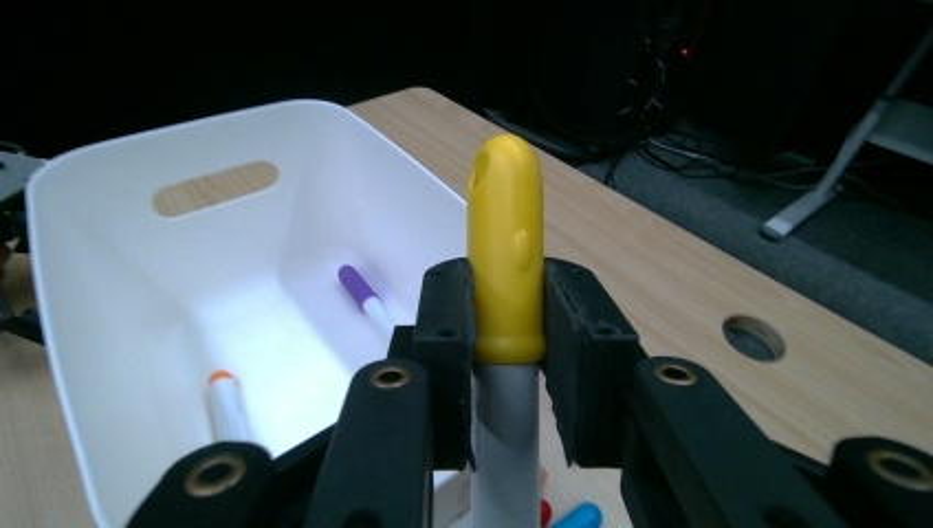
Pulling a blind down over this picture from the top, which disappears first: the yellow marker near (507, 192) or the purple-capped white marker near (355, 282)?
=> the yellow marker
A guess about which side of the yellow marker near (507, 192) the purple-capped white marker near (355, 282) is on turned out correct. Which side was guessed, left or right?
=> left
Considering only the yellow marker near (507, 192) and the purple-capped white marker near (355, 282), is the yellow marker near (507, 192) in the background or the foreground?
=> the foreground
Sorting items by how far they are from the camera, farthest first, does the purple-capped white marker near (355, 282) come after the yellow marker near (507, 192)?
=> no
To push the purple-capped white marker near (355, 282) toward the yellow marker near (507, 192), which side of the purple-capped white marker near (355, 282) does my hand go on, right or left, from the camera's view?
=> left
